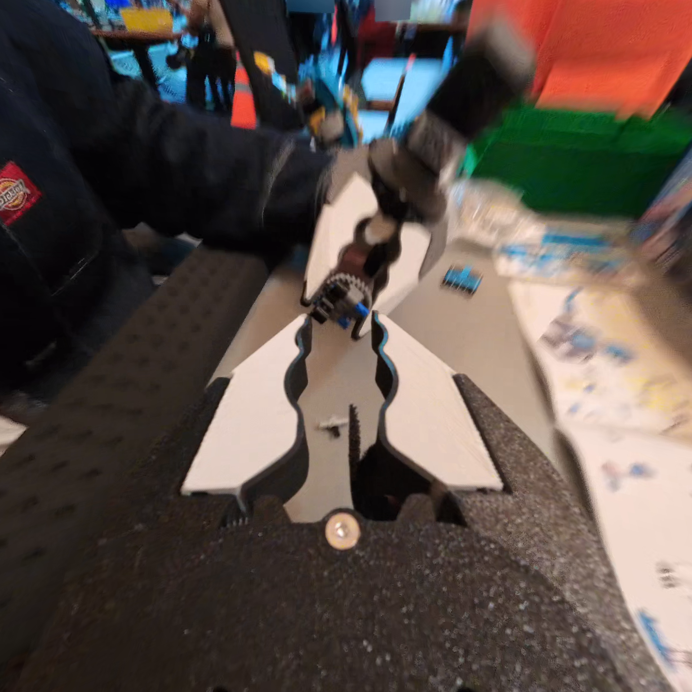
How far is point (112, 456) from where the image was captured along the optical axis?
0.631ft

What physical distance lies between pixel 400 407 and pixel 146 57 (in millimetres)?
3996

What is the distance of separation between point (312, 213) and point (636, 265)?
0.426 metres

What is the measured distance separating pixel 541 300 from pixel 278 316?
29.6 centimetres

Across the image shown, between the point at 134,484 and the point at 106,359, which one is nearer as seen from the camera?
the point at 134,484

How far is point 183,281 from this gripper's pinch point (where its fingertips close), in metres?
0.240

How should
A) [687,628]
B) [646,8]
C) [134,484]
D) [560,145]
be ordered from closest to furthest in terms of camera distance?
[134,484]
[687,628]
[560,145]
[646,8]

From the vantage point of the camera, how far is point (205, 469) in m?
0.066

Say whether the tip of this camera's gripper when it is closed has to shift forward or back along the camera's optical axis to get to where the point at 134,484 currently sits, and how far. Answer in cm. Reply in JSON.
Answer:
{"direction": "back", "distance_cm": 8.9}

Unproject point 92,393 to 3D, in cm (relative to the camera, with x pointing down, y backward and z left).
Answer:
(3.6, -22.1, 19.4)

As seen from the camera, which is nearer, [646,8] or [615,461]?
[615,461]

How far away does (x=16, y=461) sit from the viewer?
188 millimetres

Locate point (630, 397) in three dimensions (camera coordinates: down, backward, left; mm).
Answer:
(43, -240, -235)

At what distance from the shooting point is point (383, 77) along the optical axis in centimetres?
119.6

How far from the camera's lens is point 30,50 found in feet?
0.724

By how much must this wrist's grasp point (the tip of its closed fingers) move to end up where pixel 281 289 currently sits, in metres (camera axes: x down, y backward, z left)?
(-0.051, -0.185, 0.074)

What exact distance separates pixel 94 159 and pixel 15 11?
0.305 feet

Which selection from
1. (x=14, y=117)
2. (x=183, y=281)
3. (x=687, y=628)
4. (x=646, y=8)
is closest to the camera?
(x=687, y=628)

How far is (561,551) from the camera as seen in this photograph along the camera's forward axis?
0.052 metres

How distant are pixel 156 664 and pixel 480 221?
0.439m

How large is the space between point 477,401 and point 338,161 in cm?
18.2

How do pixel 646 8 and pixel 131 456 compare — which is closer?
pixel 131 456

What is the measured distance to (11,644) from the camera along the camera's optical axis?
0.453 feet

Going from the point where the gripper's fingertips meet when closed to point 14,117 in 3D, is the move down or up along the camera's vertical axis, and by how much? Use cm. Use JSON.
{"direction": "up", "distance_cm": 14.4}

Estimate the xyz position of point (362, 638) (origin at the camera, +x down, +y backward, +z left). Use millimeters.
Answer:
(40, -40, -2)

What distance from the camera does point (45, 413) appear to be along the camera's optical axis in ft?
0.689

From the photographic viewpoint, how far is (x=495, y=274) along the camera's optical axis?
0.363 m
